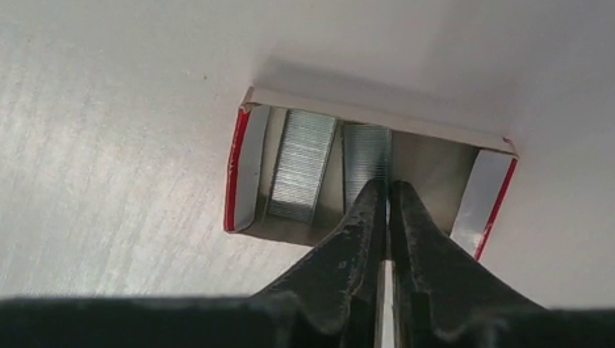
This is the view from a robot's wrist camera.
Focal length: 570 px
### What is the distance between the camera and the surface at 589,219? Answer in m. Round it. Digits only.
0.15

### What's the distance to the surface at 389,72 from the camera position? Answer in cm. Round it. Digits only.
14

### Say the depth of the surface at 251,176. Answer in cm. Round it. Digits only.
15

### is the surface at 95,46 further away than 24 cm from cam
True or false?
false

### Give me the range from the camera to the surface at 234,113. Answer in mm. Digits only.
146

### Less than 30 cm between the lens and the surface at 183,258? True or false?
true

